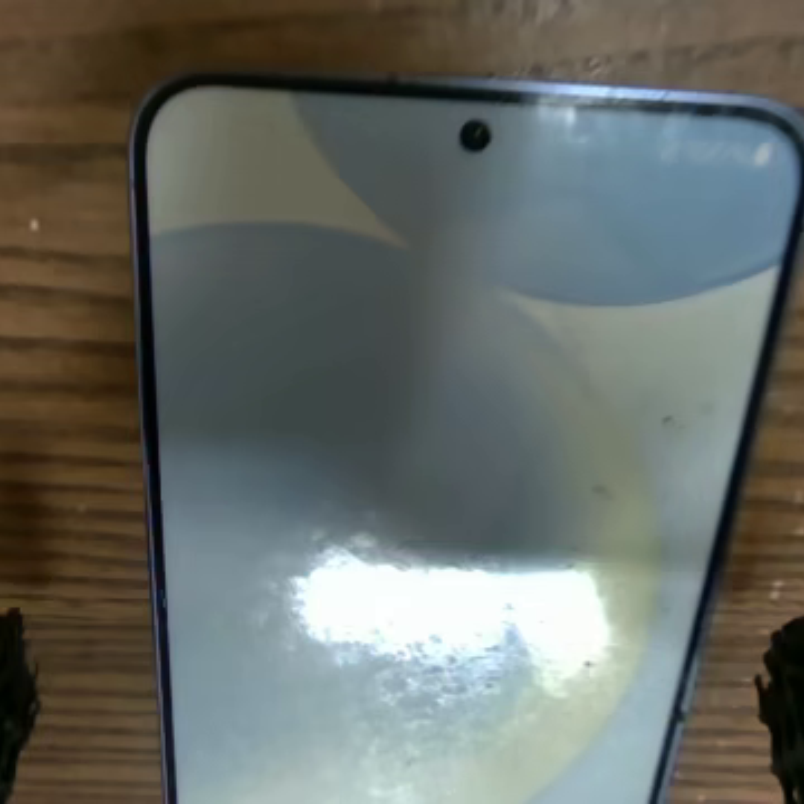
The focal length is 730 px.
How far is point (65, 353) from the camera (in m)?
0.096
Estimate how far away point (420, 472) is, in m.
0.101
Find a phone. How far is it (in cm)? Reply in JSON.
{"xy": [467, 264], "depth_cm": 9.1}
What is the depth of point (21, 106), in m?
0.086
